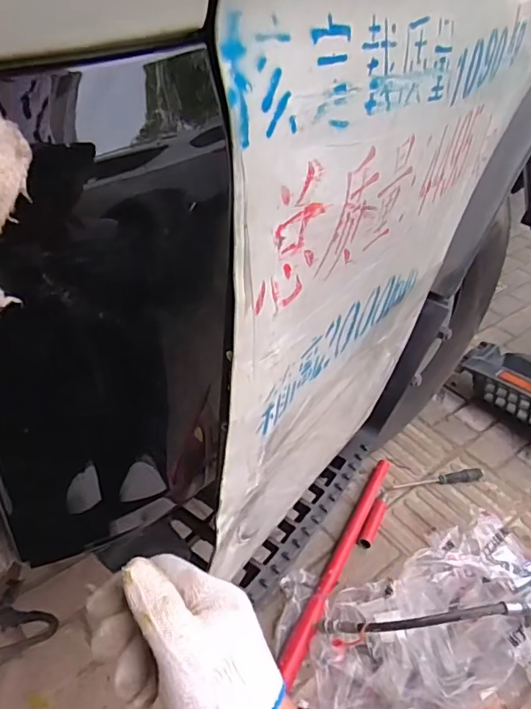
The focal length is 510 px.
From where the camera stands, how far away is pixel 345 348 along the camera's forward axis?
45.7cm

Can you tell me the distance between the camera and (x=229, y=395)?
0.936 feet

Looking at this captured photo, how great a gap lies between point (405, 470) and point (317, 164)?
3.779 feet

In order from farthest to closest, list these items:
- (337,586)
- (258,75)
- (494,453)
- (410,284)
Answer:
(494,453) > (337,586) > (410,284) > (258,75)

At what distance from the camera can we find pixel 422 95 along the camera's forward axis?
1.080ft

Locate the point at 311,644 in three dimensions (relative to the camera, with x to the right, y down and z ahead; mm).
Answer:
(80, 506, 889)

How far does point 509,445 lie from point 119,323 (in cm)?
137.2

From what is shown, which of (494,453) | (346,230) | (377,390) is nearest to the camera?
(346,230)

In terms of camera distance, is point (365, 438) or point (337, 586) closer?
point (365, 438)

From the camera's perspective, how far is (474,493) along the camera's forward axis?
1.242 metres

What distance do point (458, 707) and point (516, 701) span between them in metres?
0.177

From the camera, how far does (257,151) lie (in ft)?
0.710

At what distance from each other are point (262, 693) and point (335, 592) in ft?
2.353

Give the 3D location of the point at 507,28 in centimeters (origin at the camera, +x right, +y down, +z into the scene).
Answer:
(21.0, -28.2, 44.1)

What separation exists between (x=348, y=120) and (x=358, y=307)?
18.6 cm

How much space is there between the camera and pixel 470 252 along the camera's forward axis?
0.667 metres

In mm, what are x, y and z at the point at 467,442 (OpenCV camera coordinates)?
(557, 244, 1401)

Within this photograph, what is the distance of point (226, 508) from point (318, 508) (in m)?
0.288

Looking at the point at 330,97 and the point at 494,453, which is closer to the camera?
the point at 330,97

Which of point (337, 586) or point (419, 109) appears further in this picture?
point (337, 586)

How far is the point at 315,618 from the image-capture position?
0.931m

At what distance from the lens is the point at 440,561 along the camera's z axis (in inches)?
37.96

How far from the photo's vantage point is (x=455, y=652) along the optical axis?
80.8 cm
